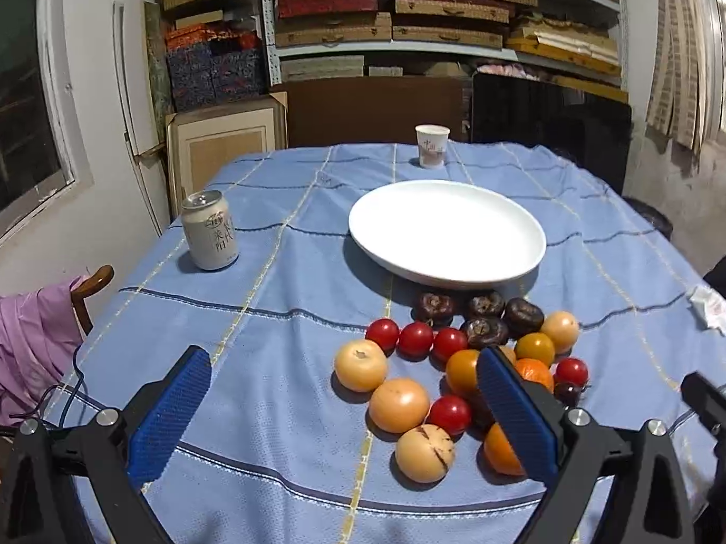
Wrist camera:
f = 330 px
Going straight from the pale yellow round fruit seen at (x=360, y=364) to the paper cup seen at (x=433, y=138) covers 52.8 centimeters.
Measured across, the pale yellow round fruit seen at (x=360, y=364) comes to 4.1 centimeters.
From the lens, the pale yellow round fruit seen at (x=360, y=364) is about 23.7 centimeters away.
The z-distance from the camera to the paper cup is 61.5 centimeters.
